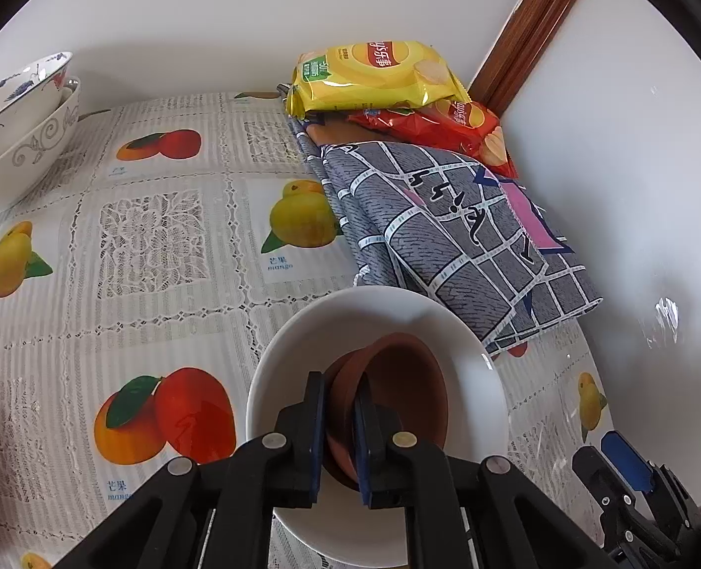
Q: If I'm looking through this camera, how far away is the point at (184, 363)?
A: 14.6 cm
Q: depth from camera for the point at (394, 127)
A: 30.6 cm
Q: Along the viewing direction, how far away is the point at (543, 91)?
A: 36.2 cm
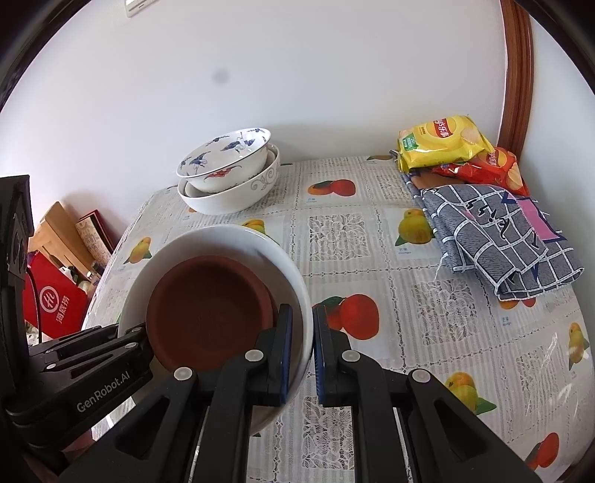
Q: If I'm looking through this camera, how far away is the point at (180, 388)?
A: 5.7 cm
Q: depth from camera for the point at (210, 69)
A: 32.2 cm
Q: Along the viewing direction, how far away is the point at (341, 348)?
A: 8.5 cm
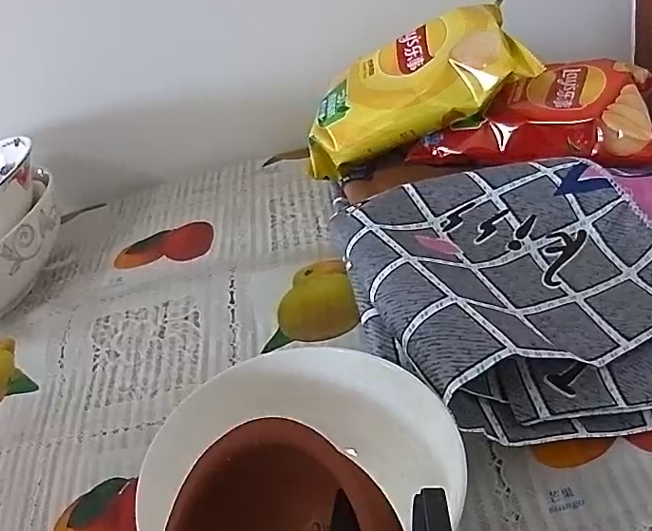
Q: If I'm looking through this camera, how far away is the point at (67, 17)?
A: 46.7 cm
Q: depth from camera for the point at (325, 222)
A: 43.3 cm
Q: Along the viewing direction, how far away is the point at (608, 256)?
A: 30.1 cm
